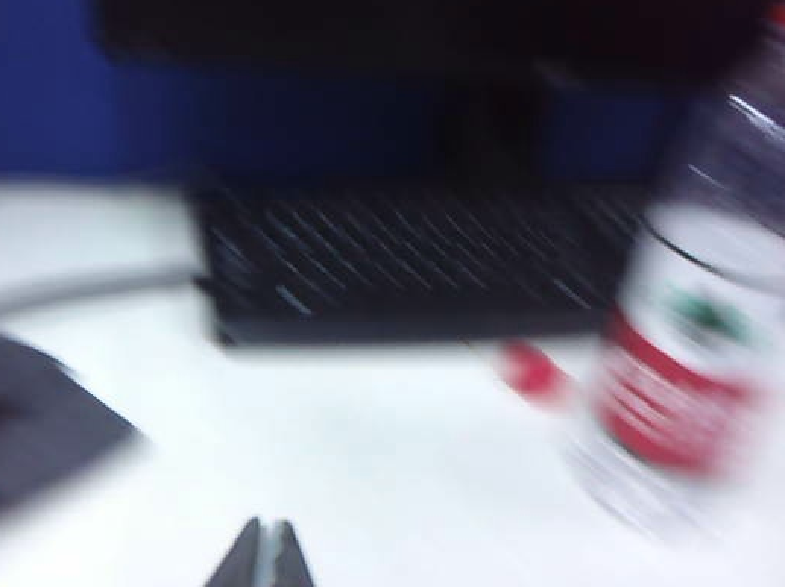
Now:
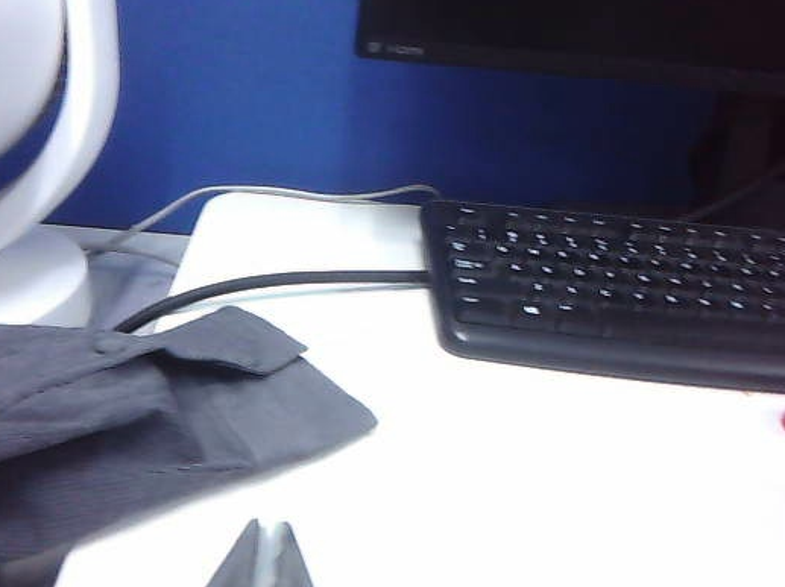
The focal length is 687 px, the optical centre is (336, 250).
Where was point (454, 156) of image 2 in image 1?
[226, 138]
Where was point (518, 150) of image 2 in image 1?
[287, 129]
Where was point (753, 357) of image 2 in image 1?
[477, 315]
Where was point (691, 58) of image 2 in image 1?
[417, 50]
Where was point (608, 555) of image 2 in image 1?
[345, 519]
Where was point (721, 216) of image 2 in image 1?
[461, 183]
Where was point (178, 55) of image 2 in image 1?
out of view
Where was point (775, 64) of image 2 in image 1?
[487, 53]
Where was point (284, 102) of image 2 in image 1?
[38, 91]
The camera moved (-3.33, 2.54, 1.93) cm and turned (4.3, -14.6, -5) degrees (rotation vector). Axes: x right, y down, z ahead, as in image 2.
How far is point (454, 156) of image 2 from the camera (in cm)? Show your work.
Match in image 1: (226, 138)
Lens distortion: small
Without the rotation = (226, 138) rotated by (-4.3, 14.6, 5) degrees = (410, 190)
Disparity in x = 410 − 454 = -44 px
Pixels from centre = 410 − 336 = 74 px
Depth = (focal length × move right − pixels from centre × move ahead) / disparity = (687 × (-3.33) − 74 × 1.93) / (-44) = (-2287.71 − 142.82) / (-44) = -2430.53 / (-44) = 55.2 cm
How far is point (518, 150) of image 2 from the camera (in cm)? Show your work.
Match in image 1: (287, 129)
Lens distortion: small
Without the rotation = (287, 129) rotated by (-4.3, 14.6, 5) degrees = (472, 184)
Disparity in x = 472 − 518 = -46 px
Pixels from centre = 472 − 336 = 136 px
Depth = (focal length × move right − pixels from centre × move ahead) / disparity = (687 × (-3.33) − 136 × 1.93) / (-46) = (-2287.71 − 262.48) / (-46) = -2550.19 / (-46) = 55.4 cm
